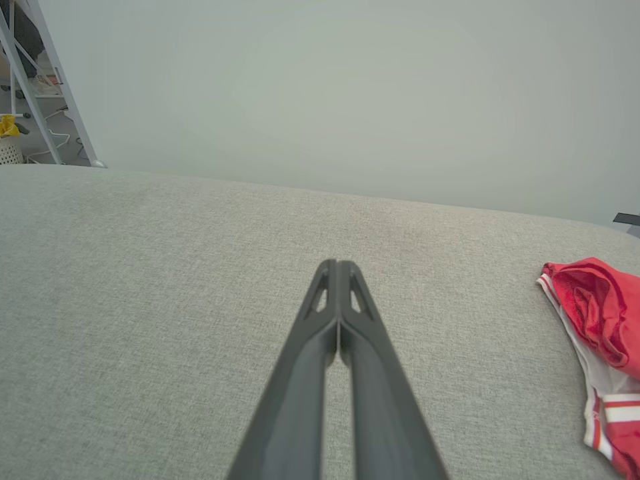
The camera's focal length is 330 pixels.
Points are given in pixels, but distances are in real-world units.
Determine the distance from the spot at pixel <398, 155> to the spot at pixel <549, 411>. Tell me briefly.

49.3 centimetres

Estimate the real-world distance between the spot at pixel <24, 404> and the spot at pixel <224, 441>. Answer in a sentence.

The distance is about 14.0 centimetres.

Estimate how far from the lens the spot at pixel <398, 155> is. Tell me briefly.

62.1 centimetres, roughly.

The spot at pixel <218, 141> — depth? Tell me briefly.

70.1 centimetres or so.

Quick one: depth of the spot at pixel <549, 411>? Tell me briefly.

21.4 centimetres from the camera.

